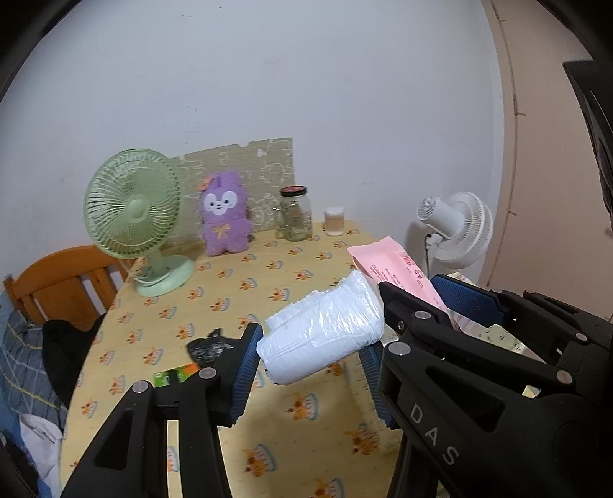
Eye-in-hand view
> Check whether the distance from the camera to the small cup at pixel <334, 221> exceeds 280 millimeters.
Yes.
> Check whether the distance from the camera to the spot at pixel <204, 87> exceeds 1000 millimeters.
No.
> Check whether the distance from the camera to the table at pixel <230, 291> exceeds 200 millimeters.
Yes.
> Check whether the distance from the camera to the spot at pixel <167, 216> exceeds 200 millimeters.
Yes.
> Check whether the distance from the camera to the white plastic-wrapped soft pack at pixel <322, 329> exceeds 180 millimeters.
No.
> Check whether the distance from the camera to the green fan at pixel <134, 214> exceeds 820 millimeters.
No.
